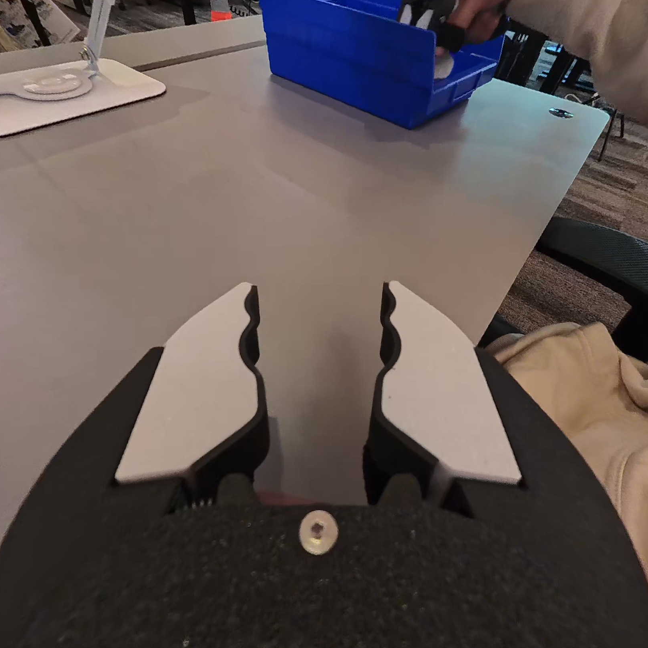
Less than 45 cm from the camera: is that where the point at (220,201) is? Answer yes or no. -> Yes
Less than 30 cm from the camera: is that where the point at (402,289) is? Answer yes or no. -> Yes
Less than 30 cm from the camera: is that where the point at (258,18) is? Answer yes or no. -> No
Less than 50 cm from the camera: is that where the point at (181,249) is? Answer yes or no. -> Yes
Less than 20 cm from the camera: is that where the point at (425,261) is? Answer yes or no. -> No
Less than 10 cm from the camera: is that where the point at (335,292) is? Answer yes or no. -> No
